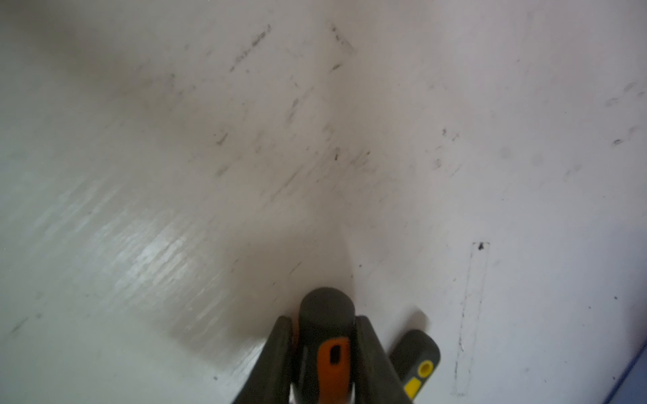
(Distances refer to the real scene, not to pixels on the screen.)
* **est. distance point (483, 325) to point (140, 81):** 19.1 centimeters
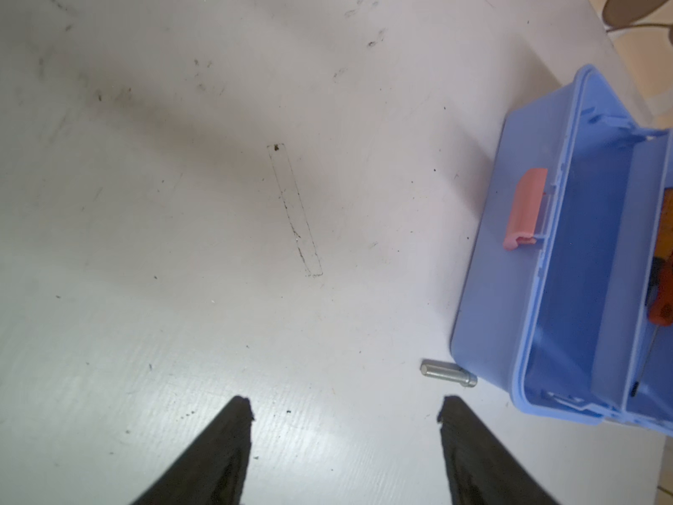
* **est. distance point (30, 280) to point (404, 429):** 26.7 centimeters
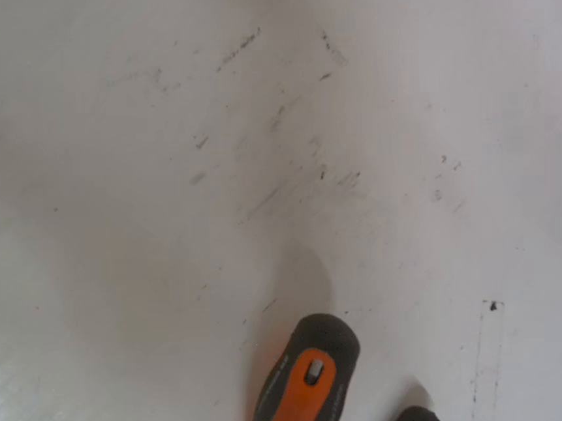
* **est. distance point (254, 142) to point (282, 249):** 3.5 centimeters
